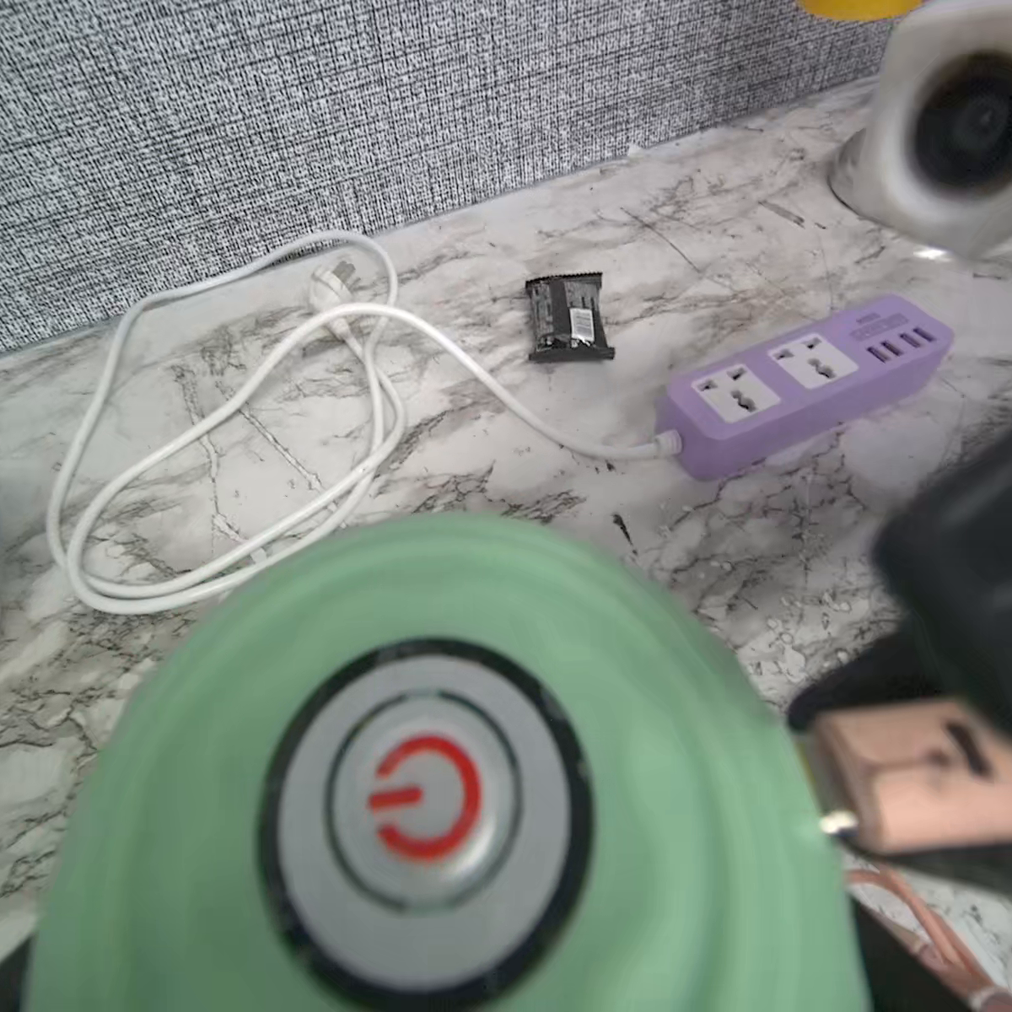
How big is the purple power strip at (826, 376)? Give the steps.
Physical size: about 15.9 cm
Endpoints: (680, 434), (949, 328)
Apparent size = sqrt((949 - 680)^2 + (434 - 328)^2) = 289 px
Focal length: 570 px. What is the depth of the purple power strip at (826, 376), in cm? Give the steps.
Distance = focal length * physical size / apparent size = 570 * 15.9 / 289 = 31.4 cm
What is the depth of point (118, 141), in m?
0.416
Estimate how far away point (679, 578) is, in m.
0.275
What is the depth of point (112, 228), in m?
0.451
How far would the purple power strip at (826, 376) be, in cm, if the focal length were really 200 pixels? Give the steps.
Distance = focal length * physical size / apparent size = 200 * 15.9 / 289 = 11.0 cm
